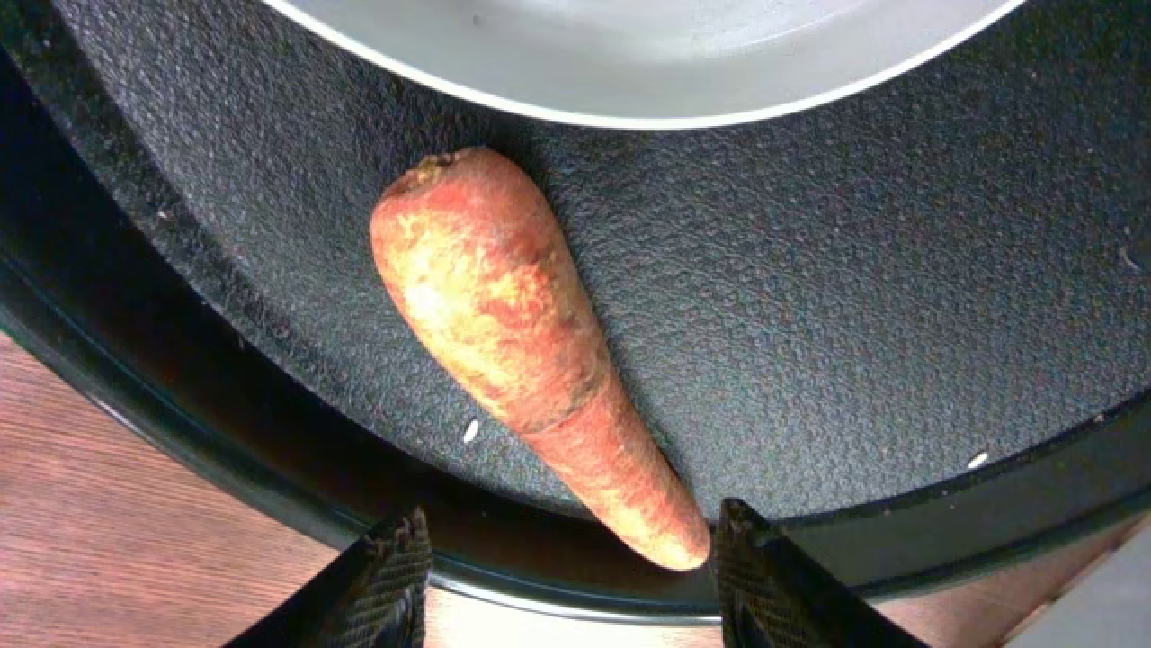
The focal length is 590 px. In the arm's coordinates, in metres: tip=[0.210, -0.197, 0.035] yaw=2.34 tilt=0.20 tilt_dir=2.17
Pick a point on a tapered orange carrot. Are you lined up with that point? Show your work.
Tapered orange carrot: pixel (522, 342)
Going straight down, the gripper lands at: (550, 446)
Gap right in the picture ≈ -0.005 m
Gap up in the picture ≈ 0.027 m
Picture right, in the arm's axes = (cos(yaw), sin(yaw)) = (cos(2.34), sin(2.34)) = (-0.696, 0.718)
Picture up, in the arm's axes = (-sin(yaw), cos(yaw)) = (-0.718, -0.696)
Move = gap right × picture right + gap up × picture up = -0.005 × (-0.696, 0.718) + 0.027 × (-0.718, -0.696) = (-0.016, -0.022) m
Goal = tip + move = (0.210, -0.197) + (-0.016, -0.022) = (0.194, -0.219) m
Distance to move = √((-0.016)² + (-0.022)²) = 0.027 m
Lined up (within 0.02 m)? 0.027 ≥ 0.02, so no
